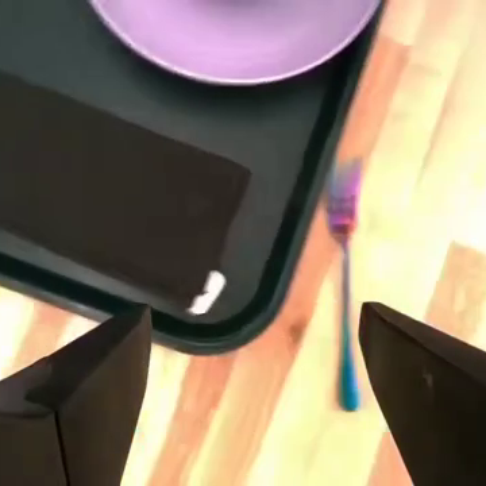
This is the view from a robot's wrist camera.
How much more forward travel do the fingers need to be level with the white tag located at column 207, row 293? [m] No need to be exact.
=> Close to 0.21 m.
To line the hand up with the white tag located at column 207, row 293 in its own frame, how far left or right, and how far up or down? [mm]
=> You'd move 22 mm left and 94 mm down.
